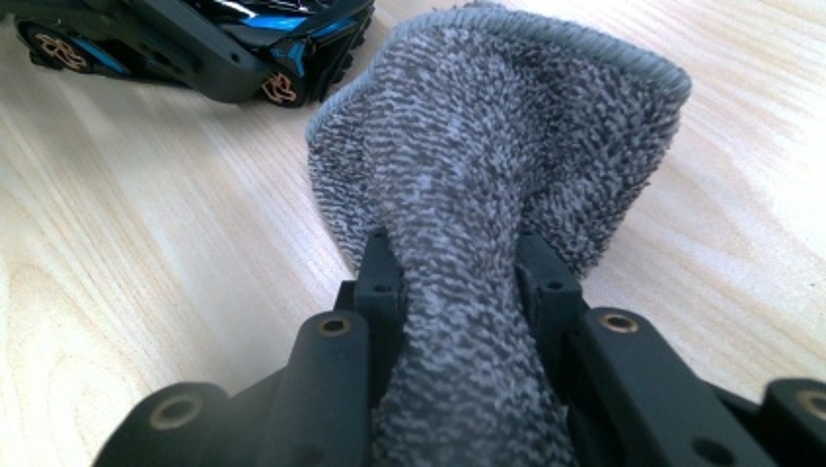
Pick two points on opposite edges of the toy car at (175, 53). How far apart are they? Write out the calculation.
Real span ≈ 12.6 cm
Opposite edges: (30, 53), (349, 53)
Apparent span = 349 - 30 = 319 px
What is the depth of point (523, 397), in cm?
6.6
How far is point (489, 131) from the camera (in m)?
0.085
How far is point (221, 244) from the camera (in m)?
0.133
